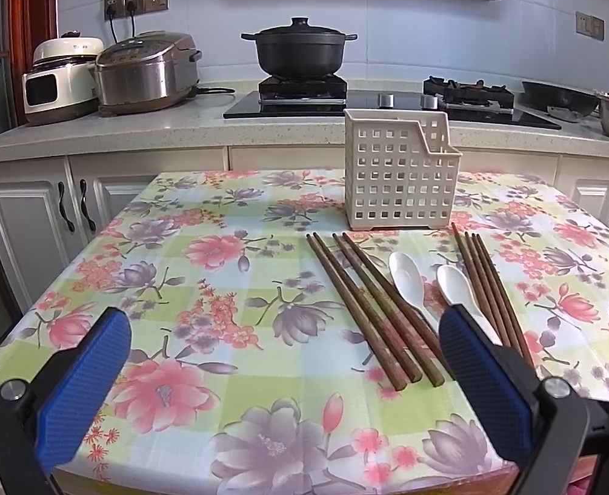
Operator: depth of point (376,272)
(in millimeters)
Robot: 398 millimeters
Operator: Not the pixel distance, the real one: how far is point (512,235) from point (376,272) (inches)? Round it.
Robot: 9 inches
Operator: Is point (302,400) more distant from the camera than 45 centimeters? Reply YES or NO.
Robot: NO
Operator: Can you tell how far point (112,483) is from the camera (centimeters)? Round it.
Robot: 19 centimeters
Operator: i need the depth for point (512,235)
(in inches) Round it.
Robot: 19 inches
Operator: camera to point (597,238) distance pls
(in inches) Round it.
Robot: 18 inches
